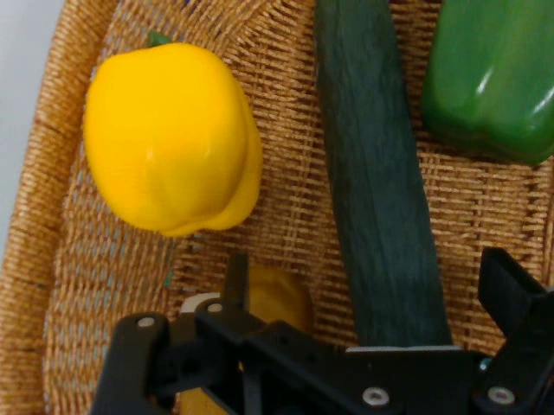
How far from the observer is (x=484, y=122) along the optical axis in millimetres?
193

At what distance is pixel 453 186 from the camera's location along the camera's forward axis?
24.2cm

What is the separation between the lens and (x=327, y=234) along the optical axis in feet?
0.83

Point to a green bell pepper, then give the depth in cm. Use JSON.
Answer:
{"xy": [497, 69], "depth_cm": 18.8}

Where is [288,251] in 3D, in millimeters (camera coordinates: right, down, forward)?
(5, 22, 256)

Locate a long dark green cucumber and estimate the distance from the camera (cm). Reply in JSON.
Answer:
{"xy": [372, 156], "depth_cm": 21.1}

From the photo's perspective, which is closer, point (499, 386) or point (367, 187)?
point (499, 386)

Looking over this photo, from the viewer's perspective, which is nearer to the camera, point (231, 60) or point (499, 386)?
point (499, 386)

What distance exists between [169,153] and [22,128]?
152 millimetres

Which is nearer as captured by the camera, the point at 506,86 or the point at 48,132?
the point at 506,86

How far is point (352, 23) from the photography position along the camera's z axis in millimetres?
223

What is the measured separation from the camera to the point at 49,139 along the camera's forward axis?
0.23 metres

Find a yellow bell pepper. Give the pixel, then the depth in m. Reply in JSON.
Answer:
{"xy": [169, 139], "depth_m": 0.205}

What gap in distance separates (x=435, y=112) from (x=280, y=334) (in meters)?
0.12

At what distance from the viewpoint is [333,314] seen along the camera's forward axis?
0.24 meters

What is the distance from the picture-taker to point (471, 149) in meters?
0.23

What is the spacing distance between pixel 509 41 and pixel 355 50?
0.06 meters

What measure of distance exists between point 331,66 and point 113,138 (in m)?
0.10

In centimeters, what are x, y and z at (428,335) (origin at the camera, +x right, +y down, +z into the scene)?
(5.6, 4.8, 19.6)

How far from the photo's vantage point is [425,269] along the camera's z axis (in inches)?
7.95
